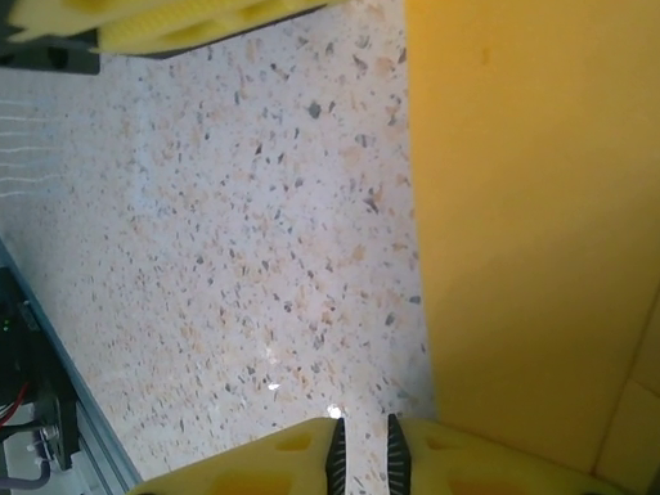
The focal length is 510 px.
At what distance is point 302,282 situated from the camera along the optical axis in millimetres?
116

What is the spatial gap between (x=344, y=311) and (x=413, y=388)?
2.2 cm

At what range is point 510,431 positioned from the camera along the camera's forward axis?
7.7cm

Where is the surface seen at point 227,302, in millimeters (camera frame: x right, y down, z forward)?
(-29, 16, 146)

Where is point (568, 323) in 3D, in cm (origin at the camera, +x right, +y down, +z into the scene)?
(3.3, 1.1, 6.8)

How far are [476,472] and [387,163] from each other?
52mm

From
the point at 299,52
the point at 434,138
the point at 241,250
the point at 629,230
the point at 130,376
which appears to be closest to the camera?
the point at 629,230

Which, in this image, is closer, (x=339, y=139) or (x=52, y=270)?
(x=339, y=139)

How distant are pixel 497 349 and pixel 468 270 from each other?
13mm

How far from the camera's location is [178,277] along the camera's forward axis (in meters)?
0.171

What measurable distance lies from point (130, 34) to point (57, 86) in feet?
0.702

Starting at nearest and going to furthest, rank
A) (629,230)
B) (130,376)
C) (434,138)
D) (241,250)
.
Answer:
1. (629,230)
2. (434,138)
3. (241,250)
4. (130,376)

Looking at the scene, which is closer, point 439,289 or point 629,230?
point 629,230

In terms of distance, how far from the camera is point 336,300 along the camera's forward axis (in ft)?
0.352

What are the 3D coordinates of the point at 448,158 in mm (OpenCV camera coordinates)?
(19, -14, 80)

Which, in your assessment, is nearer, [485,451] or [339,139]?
[485,451]

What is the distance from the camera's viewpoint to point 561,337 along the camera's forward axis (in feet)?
0.226

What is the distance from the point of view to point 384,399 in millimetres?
100

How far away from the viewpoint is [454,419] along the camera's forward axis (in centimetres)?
8.6

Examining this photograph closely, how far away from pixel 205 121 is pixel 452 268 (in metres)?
0.088

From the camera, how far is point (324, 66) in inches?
3.92

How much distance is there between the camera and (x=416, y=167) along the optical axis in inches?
3.35

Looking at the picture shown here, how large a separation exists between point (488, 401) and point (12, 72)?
35.9cm
